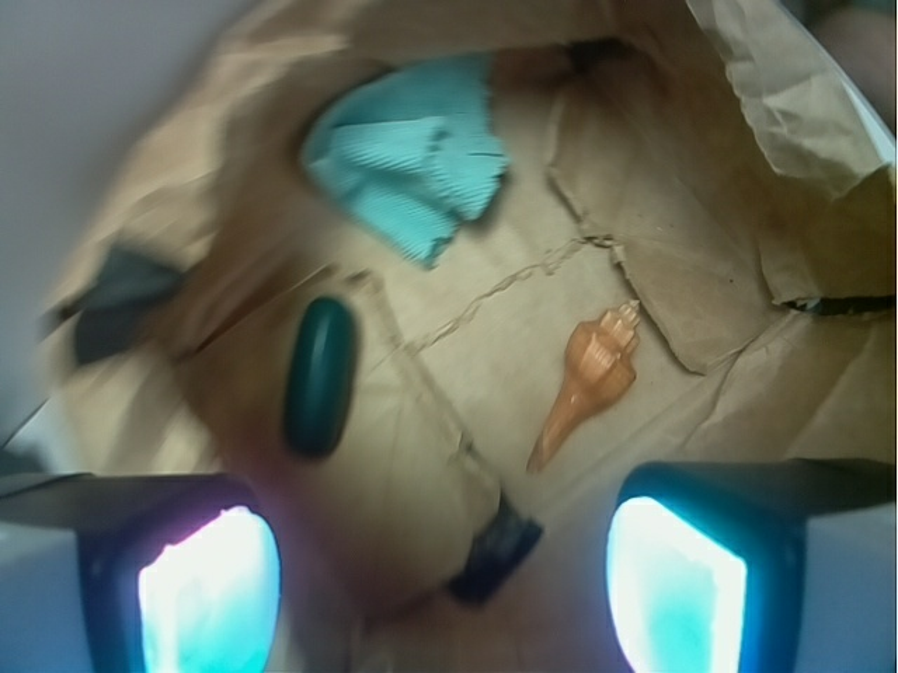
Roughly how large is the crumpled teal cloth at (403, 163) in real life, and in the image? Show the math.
Real size: about 8.7 cm
Edges: (352, 214), (486, 81)
Apparent size = sqrt((486 - 352)^2 + (214 - 81)^2) = 189 px
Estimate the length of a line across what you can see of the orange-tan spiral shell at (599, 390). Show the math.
Real size: about 2.5 cm
Edges: (563, 378), (620, 397)
Apparent size = sqrt((620 - 563)^2 + (397 - 378)^2) = 60 px
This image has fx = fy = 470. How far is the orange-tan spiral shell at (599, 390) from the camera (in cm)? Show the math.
Depth = focal length * real size / apparent size = 470 * 2.5 / 60 = 19.6 cm
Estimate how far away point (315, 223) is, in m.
0.22
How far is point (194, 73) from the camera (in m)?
0.24
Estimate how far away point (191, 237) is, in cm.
13.2
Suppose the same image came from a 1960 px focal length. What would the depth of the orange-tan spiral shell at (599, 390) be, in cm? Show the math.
Depth = focal length * real size / apparent size = 1960 * 2.5 / 60 = 81.7 cm
